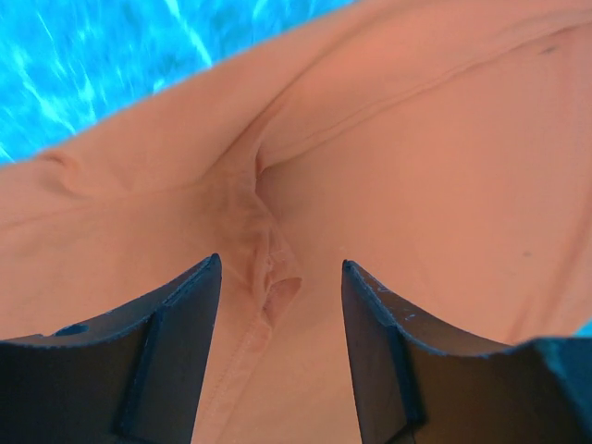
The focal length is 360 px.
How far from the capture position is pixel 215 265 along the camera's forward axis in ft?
0.462

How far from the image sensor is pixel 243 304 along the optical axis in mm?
243

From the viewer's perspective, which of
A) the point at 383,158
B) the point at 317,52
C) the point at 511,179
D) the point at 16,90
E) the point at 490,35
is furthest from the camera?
the point at 511,179

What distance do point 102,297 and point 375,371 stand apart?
18.3 cm

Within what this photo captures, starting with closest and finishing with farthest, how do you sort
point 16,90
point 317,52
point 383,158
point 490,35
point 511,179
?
point 16,90, point 317,52, point 383,158, point 490,35, point 511,179

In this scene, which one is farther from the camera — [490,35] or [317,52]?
[490,35]

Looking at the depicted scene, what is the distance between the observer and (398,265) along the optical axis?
0.280 meters

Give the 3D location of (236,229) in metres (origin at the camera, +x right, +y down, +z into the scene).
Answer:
(-0.038, 0.004, 0.234)

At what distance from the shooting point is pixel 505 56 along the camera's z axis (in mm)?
293

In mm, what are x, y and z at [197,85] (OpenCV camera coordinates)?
(-59, -84, 219)

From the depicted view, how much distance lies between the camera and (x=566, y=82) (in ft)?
1.042

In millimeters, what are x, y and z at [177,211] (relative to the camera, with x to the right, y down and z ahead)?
(-72, -8, 222)

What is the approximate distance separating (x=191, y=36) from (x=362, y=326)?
0.645ft

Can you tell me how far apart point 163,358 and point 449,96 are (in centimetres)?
27.8

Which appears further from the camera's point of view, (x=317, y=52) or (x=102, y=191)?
(x=317, y=52)

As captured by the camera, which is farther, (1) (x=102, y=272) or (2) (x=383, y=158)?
(2) (x=383, y=158)

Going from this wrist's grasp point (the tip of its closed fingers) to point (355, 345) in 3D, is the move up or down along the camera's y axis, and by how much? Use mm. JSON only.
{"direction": "down", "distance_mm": 22}

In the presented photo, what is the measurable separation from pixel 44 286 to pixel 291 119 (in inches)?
7.04

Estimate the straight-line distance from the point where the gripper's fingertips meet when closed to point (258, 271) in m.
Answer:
0.093

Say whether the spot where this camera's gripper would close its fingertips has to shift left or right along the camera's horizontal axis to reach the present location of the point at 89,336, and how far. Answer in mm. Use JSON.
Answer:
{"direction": "left", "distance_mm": 34}

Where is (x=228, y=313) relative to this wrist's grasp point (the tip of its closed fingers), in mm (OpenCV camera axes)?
(-38, 41, 91)

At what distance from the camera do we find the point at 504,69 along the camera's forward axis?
0.964 feet

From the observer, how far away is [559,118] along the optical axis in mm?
320

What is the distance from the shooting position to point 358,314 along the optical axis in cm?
11.3

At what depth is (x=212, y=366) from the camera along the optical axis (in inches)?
9.44

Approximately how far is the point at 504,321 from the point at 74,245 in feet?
1.135

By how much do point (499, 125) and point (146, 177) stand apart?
0.277 metres
